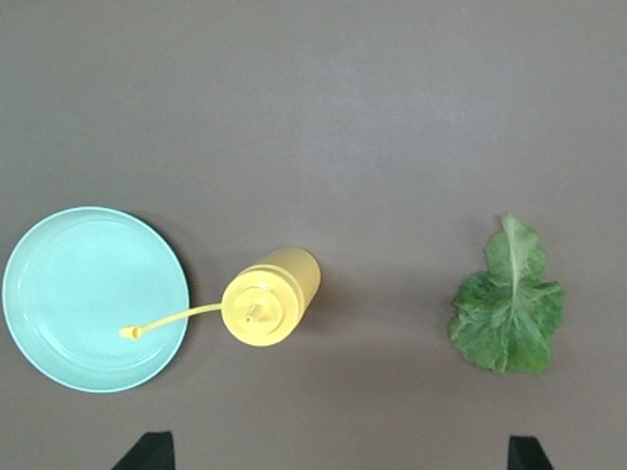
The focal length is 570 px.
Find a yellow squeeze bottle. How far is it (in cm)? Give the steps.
Pixel: (265, 300)
Edge pixels: (246, 269), (298, 321)
Apparent size = √((298 - 246)² + (321 - 269)²) = 74 px
True size ≈ 5.8 cm
Depth = focal length × true size / apparent size = 570 × 5.8 / 74 = 44.7 cm
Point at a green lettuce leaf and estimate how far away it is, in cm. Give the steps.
Pixel: (509, 314)
Edge pixels: (480, 366), (544, 258)
Apparent size = √((544 - 480)² + (366 - 258)²) = 126 px
True size ≈ 13.5 cm
Depth = focal length × true size / apparent size = 570 × 13.5 / 126 = 61.1 cm
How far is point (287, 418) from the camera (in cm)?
62.6
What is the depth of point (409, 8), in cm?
57.8
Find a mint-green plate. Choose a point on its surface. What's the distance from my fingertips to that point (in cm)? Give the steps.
Where the fingertips would meet: pixel (347, 450), depth ≈ 16.4 cm
Mint-green plate: pixel (93, 271), depth ≈ 60.6 cm
Ahead = object depth - fingertip depth = 60.6 - 16.4 = 44.2 cm
Right of the fingertips ≈ -30.3 cm
Down from the fingertips ≈ -3.0 cm
Straight-line distance = √(ahead² + right² + down²) = √(44.2² + (-30.3)² + (-3.0)²) = 53.7 cm
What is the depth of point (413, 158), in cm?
59.4
